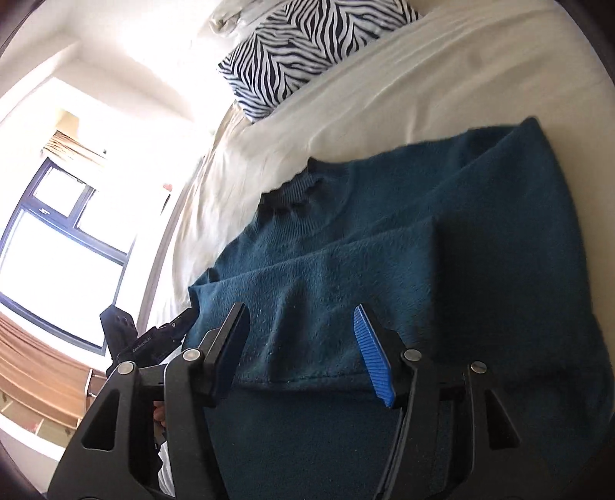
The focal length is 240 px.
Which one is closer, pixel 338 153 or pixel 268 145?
pixel 338 153

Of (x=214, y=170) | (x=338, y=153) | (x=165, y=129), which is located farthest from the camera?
(x=165, y=129)

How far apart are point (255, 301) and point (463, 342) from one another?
0.714ft

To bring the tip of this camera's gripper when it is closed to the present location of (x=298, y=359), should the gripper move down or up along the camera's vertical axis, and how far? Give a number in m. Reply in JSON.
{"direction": "down", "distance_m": 0.060}

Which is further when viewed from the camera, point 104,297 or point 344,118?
point 104,297

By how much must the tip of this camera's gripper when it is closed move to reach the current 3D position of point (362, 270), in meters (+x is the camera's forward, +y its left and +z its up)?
(0.053, -0.045, 0.020)

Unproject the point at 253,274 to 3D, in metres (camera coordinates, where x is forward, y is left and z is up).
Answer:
(0.285, 0.060, -0.031)

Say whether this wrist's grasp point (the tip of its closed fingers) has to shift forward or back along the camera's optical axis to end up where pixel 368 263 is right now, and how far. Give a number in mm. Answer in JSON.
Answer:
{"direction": "forward", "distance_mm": 51}

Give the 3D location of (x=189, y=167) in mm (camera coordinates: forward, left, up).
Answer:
(1752, 953, 686)

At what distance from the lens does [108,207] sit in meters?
1.85

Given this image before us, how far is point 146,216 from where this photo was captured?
2.13 metres

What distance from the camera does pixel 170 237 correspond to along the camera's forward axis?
142.0 cm

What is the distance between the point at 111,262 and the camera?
71.33 inches

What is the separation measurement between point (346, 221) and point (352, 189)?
3.6 centimetres

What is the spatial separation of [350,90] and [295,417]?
0.44 m

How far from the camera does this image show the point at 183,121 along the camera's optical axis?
171.3cm

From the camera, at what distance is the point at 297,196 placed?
28.4 centimetres

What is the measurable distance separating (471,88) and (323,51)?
0.43 metres

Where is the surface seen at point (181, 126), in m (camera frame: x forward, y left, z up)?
(1.699, 1.069, 1.080)

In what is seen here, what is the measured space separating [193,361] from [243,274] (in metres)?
0.24

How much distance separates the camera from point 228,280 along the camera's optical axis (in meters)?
0.32

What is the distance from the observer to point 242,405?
8.70 inches

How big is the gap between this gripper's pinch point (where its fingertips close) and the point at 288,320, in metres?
0.10

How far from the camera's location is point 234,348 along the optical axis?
91mm

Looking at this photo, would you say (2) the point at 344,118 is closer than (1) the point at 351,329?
No

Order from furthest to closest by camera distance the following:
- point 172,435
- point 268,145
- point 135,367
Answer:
point 268,145 → point 135,367 → point 172,435

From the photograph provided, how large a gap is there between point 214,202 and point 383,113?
454mm
